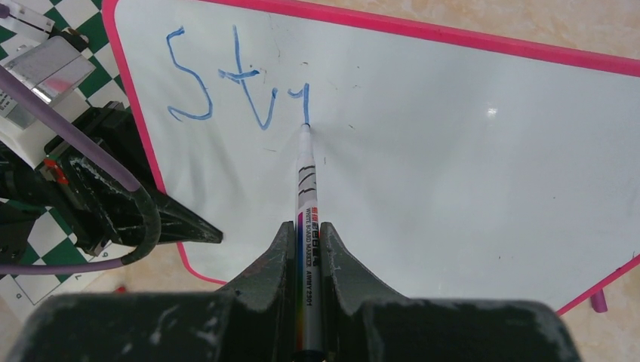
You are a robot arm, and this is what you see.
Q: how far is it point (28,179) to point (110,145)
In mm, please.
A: 60mm
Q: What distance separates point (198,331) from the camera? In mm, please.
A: 31mm
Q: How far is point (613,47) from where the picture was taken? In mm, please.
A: 378mm
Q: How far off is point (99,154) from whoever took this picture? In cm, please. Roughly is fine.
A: 16cm
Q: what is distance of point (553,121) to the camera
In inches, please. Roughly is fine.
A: 6in
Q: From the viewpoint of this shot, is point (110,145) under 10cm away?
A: No
